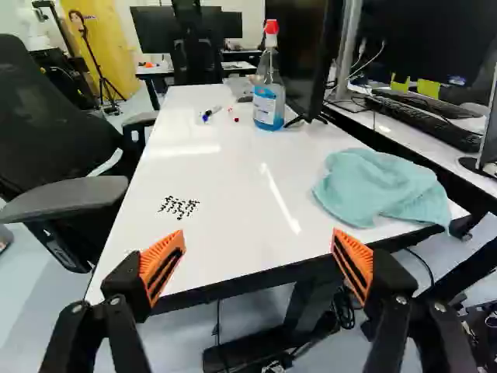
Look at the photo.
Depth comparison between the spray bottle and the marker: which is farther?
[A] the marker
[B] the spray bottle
A

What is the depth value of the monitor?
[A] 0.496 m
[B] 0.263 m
A

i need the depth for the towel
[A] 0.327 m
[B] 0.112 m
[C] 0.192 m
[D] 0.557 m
A

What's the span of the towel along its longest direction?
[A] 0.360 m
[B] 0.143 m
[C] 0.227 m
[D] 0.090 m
C

